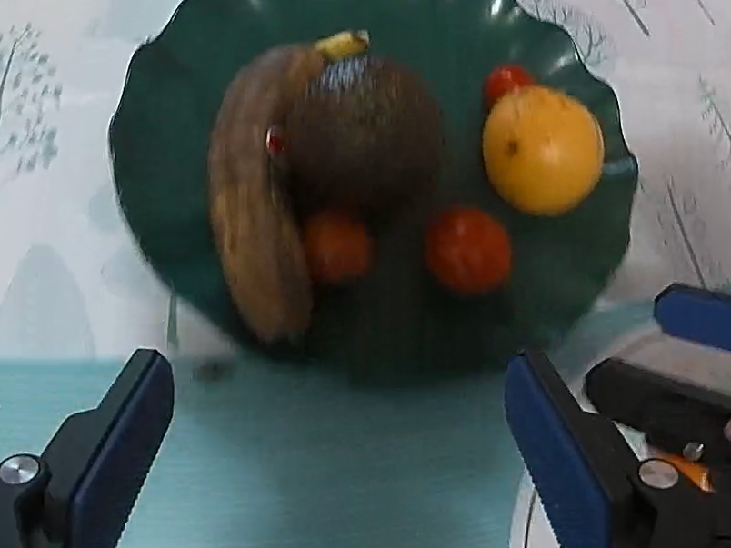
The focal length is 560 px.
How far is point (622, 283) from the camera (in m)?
0.240
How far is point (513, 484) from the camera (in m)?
0.195
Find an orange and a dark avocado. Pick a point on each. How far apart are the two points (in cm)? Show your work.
Orange: pixel (540, 139), depth ≈ 21.4 cm
Dark avocado: pixel (363, 131), depth ≈ 19.4 cm
Gap across the image ≈ 7.3 cm
Depth gap = 21.4 − 19.4 = 2.0 cm
Total distance = √(gap across the image² + depth gap²) = √(7.3² + 2.0²) = 7.6 cm
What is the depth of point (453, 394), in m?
0.212
